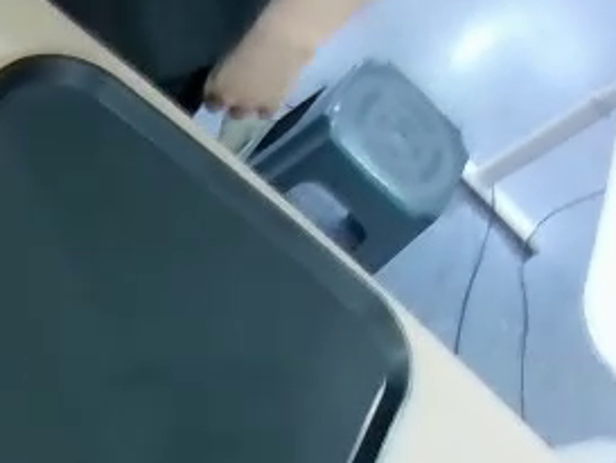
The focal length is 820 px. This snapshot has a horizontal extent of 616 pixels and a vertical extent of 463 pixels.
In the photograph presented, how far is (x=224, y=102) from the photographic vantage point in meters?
0.711

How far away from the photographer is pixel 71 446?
1.388ft

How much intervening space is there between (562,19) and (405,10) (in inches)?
33.42

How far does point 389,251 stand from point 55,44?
95.6cm

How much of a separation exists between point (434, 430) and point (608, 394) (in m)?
1.751

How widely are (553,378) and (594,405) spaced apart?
174mm

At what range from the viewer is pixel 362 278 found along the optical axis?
0.579 m

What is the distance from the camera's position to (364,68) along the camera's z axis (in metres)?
1.420

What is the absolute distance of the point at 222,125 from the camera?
67.86 inches

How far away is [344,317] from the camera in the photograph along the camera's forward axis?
22.35 inches

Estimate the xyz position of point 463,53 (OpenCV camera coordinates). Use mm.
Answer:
(464, -530, 2356)

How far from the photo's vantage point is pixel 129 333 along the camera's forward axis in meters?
0.471

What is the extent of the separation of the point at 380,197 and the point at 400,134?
13.1 centimetres

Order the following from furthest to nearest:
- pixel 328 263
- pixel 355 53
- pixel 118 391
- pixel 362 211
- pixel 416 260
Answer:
pixel 355 53, pixel 416 260, pixel 362 211, pixel 328 263, pixel 118 391

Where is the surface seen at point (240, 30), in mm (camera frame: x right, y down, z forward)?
(-50, -162, 642)

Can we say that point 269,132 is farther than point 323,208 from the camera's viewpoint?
Yes

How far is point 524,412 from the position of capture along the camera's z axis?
1916 millimetres

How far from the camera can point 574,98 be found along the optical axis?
261.9 cm

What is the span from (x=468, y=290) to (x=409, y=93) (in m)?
0.660

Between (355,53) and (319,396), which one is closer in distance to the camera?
(319,396)

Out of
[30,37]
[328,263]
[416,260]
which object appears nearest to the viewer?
[30,37]

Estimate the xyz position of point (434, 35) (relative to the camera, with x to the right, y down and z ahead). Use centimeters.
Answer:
(37.2, -56.9, 230.7)
